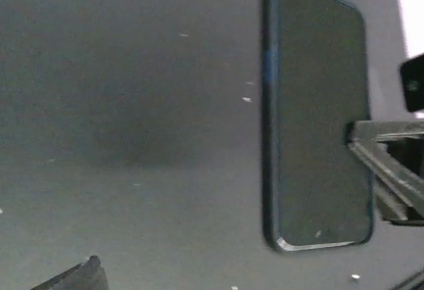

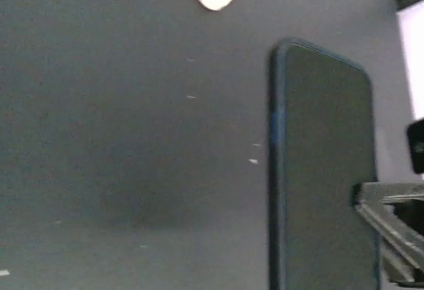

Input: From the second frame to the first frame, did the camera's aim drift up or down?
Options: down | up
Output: down
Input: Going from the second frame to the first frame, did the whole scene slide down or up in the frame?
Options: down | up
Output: up
